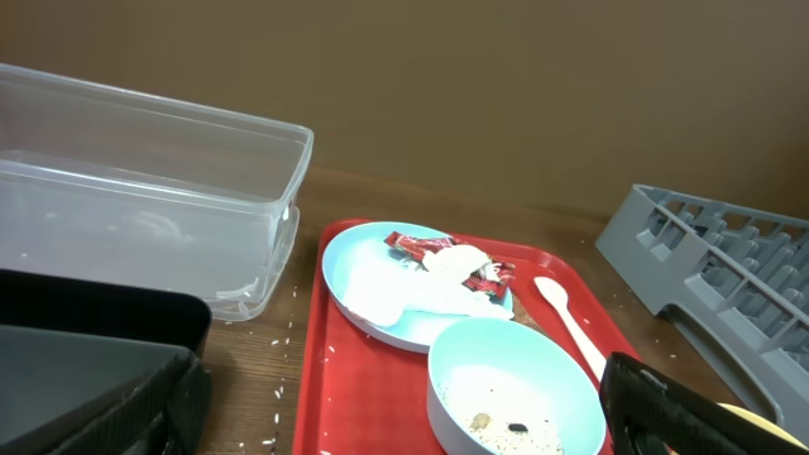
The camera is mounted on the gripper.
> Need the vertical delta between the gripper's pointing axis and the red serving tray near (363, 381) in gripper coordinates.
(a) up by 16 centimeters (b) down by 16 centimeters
(b)
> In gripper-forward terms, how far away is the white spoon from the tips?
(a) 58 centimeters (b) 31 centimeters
(b)
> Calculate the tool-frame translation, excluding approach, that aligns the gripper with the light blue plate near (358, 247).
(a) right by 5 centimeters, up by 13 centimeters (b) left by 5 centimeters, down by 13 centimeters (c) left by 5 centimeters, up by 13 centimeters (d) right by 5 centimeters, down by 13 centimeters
(b)
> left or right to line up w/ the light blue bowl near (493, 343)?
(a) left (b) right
(b)
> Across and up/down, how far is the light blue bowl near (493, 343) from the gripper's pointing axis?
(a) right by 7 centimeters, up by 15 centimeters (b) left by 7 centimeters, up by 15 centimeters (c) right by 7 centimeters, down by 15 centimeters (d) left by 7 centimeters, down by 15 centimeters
(c)
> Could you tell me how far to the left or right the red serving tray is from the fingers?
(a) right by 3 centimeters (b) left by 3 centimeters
(b)
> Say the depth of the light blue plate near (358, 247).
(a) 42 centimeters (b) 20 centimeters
(a)
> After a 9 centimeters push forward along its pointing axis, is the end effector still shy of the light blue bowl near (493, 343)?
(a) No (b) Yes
(b)
